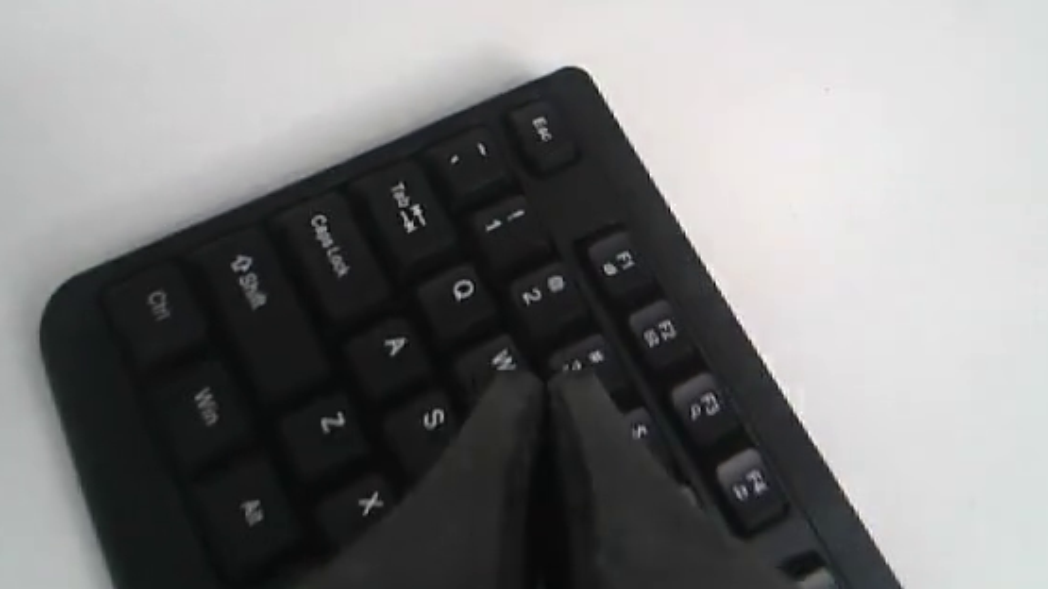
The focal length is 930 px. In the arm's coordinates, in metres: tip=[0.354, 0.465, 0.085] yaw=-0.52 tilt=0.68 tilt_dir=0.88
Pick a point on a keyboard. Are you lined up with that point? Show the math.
Keyboard: at (265, 372)
Where the gripper would land, going straight down: (470, 507)
Gap right in the picture ≈ -0.046 m
Gap up in the picture ≈ 0.027 m
Picture right, in the arm's axes = (cos(yaw), sin(yaw)) = (cos(-0.52), sin(-0.52)) = (0.868, -0.497)
Picture up, in the arm's axes = (-sin(yaw), cos(yaw)) = (0.497, 0.868)
Move = gap right · picture right + gap up · picture up = -0.046 · (0.868, -0.497) + 0.027 · (0.497, 0.868) = (-0.027, 0.046) m
Goal = tip + move = (0.354, 0.465) + (-0.027, 0.046) = (0.327, 0.511) m
Length of the move = √((-0.027)² + 0.046²) = 0.053 m
Lined up (within 0.02 m)? 0.053 ≥ 0.02, so no
